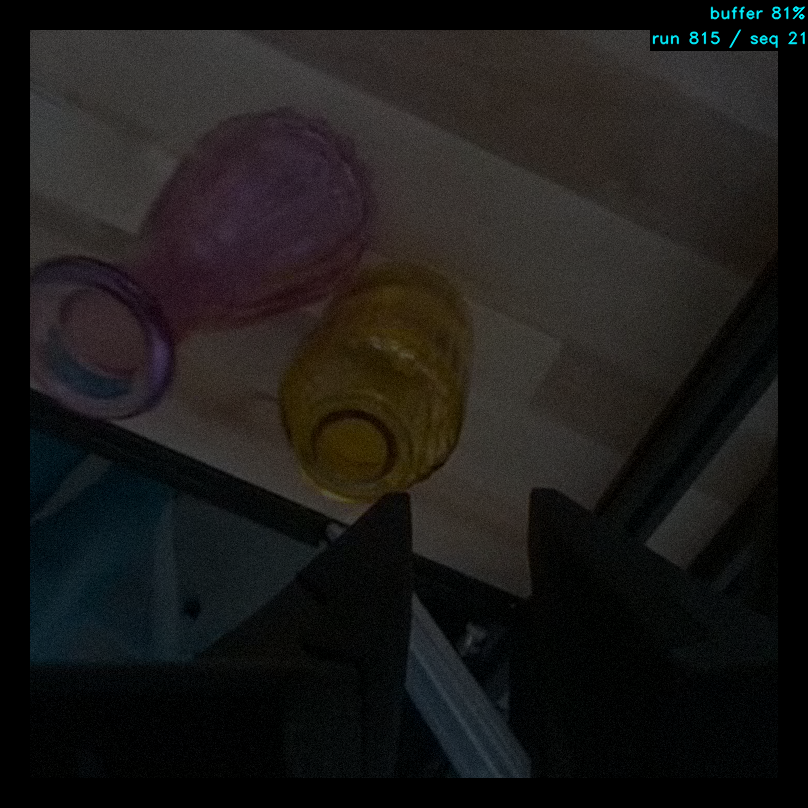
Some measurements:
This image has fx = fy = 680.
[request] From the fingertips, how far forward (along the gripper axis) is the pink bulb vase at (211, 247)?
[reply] 82 mm
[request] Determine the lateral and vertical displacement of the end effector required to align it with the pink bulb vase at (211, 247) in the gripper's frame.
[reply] left: 62 mm and up: 33 mm
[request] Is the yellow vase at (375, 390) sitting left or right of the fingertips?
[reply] left
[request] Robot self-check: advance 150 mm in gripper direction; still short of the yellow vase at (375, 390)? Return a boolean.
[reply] false
